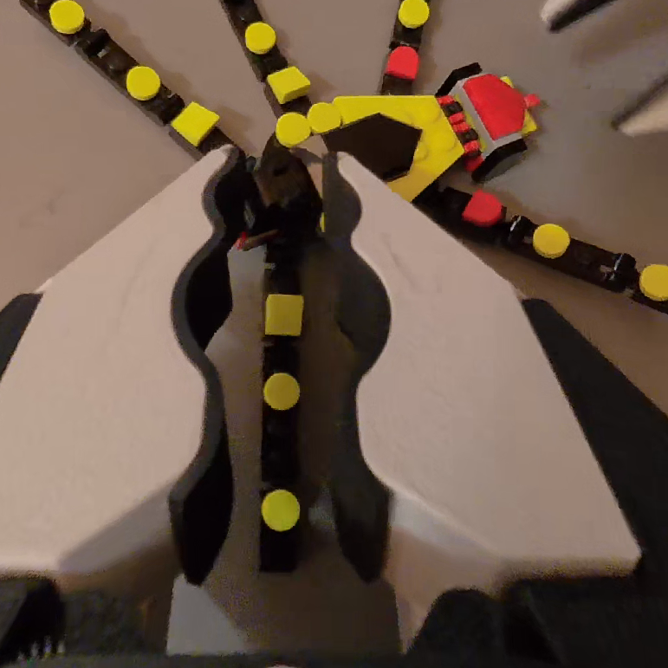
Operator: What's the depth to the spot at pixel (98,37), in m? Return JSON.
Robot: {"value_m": 0.160}
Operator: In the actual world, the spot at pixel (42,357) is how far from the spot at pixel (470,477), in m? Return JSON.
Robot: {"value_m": 0.052}
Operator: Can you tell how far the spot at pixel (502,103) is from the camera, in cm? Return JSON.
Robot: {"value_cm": 16.7}
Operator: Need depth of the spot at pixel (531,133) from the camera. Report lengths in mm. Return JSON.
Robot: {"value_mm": 191}
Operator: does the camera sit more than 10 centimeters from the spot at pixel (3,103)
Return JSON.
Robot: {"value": true}
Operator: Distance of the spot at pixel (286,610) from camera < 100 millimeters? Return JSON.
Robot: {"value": false}
